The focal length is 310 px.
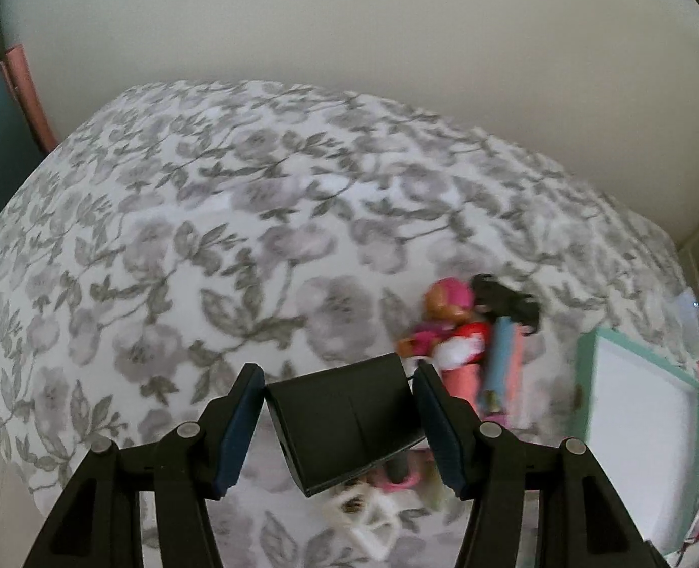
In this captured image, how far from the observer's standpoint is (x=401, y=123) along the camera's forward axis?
0.40 m

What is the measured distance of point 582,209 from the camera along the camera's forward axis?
348 mm

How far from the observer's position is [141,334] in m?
0.22

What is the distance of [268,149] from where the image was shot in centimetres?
35.2

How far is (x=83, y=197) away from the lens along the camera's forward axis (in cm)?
30.6

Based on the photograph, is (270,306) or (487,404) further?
(270,306)

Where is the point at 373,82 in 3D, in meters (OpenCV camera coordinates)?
(0.043, -0.340, 0.445)

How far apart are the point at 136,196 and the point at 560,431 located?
0.52 meters

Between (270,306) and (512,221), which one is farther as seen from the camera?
(512,221)

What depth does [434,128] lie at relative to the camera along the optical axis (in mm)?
399

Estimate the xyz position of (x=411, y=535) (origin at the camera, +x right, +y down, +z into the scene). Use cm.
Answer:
(4.7, 17.7, 16.2)

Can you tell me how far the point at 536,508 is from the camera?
0.17m

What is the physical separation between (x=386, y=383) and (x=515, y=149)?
45.3 centimetres

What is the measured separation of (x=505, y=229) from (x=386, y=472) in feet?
0.90

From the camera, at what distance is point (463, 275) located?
0.897 feet

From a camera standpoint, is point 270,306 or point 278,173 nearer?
point 270,306

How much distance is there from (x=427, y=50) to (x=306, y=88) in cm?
21.3

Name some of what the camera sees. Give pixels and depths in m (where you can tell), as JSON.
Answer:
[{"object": "black box", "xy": [345, 424], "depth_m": 0.094}, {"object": "floral bedspread", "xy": [186, 247], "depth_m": 0.269}, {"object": "pale wall", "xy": [337, 20]}, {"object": "pink-hatted doll", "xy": [443, 308], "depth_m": 0.221}]
